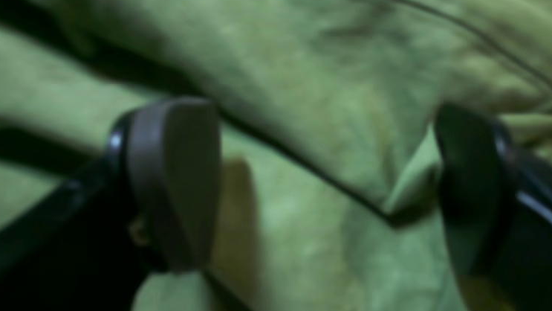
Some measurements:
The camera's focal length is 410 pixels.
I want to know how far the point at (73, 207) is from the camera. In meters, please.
0.071 meters
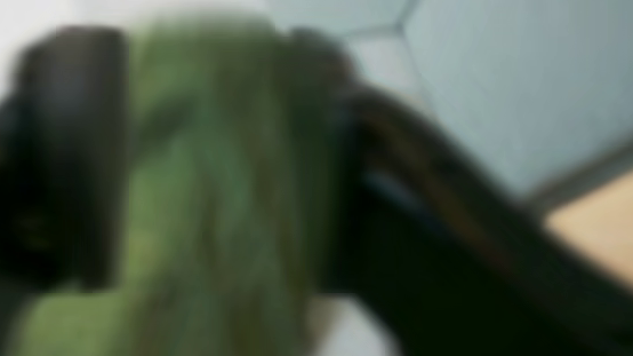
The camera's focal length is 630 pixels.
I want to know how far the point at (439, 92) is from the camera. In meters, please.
0.287 meters
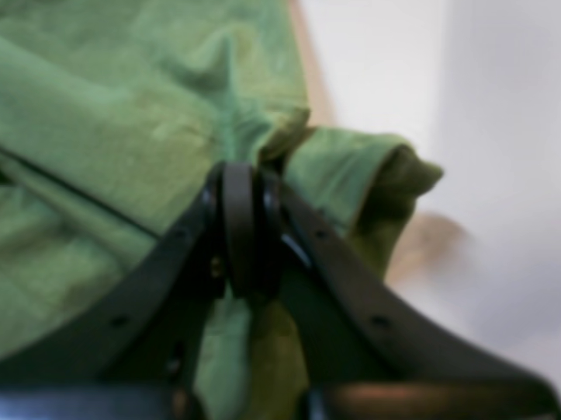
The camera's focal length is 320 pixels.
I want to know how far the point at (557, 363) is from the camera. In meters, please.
0.126 meters
